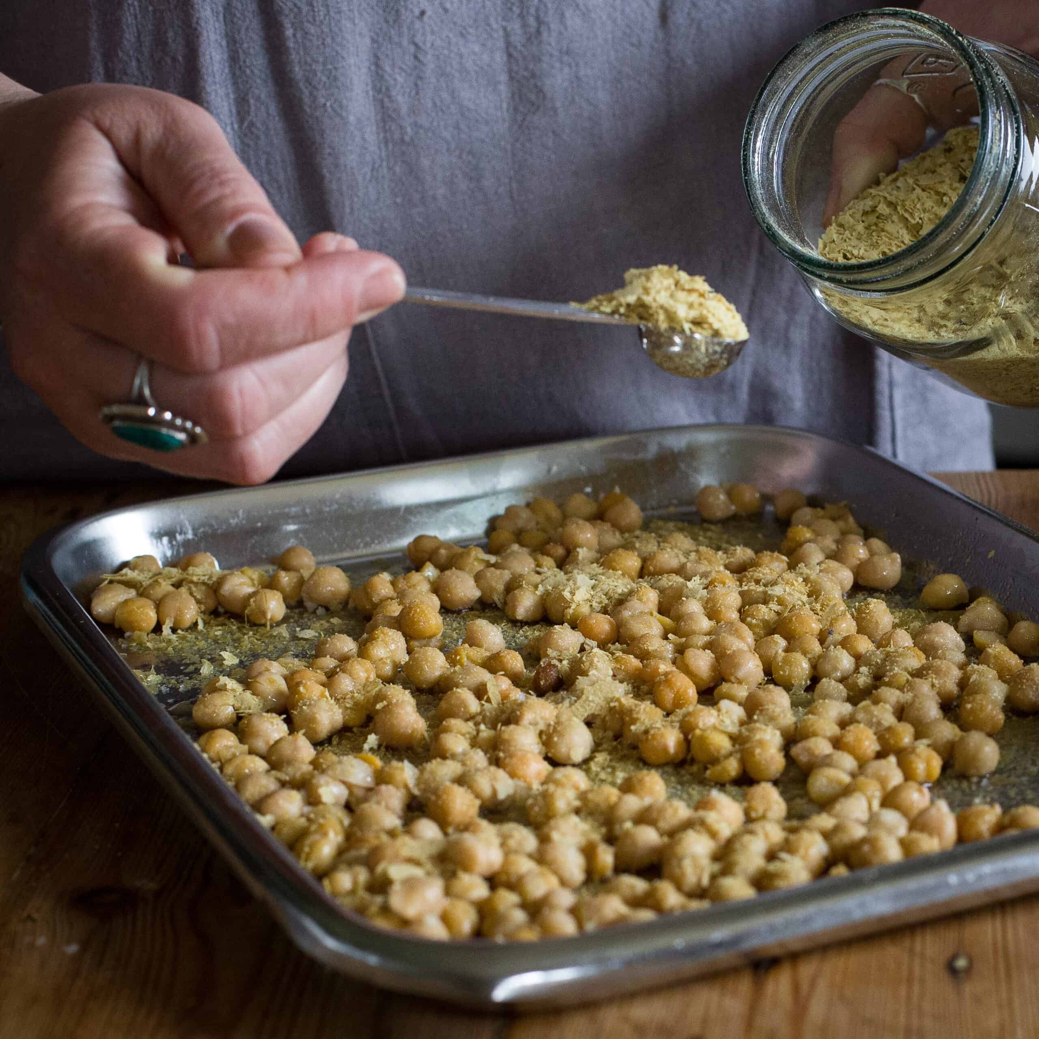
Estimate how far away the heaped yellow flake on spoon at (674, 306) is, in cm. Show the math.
Edges: (590, 299), (746, 338)
Actual size parallel to the image plane: about 5.1 cm
Size in pixels = sqrt((746 - 590)^2 + (338 - 299)^2) = 161 px
Focal length: about 1720 px
Depth = focal length * actual size / size in pixels = 1720 * 5.1 / 161 = 54.5 cm
